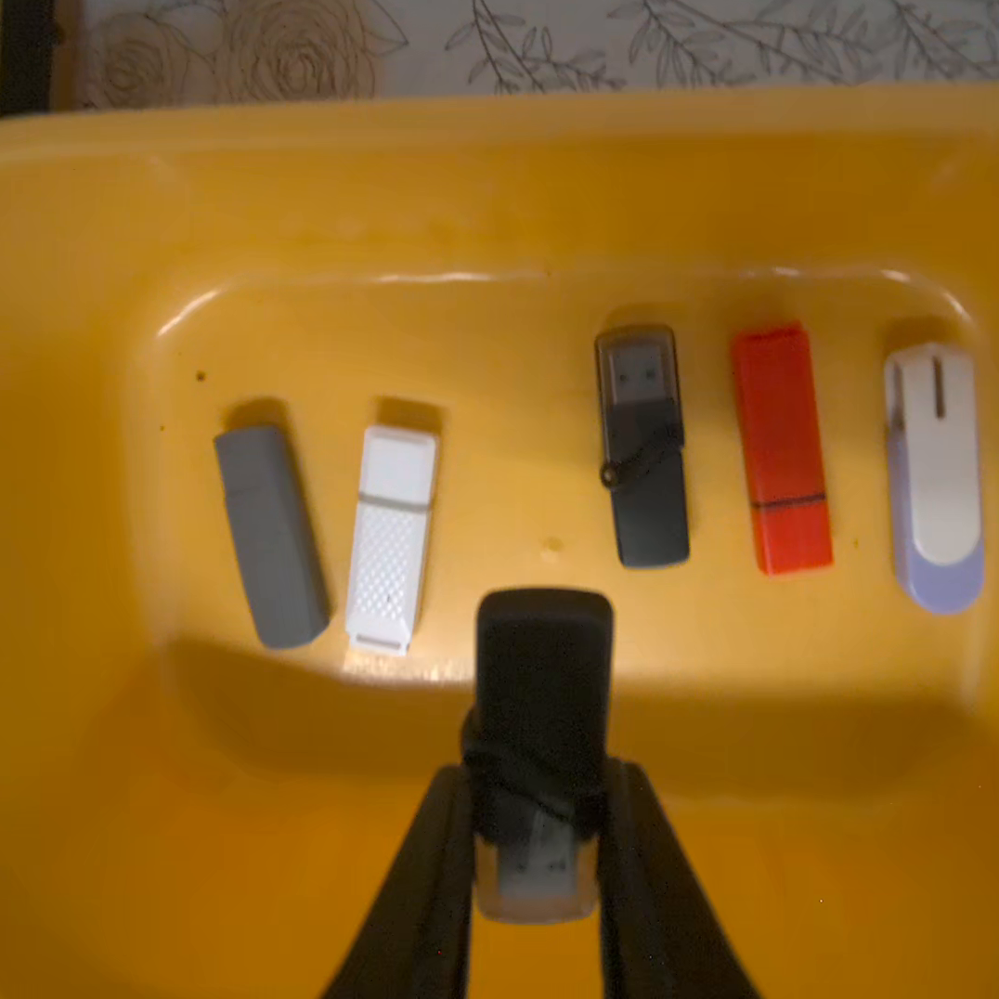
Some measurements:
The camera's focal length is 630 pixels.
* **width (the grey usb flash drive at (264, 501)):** 2.0 centimeters.
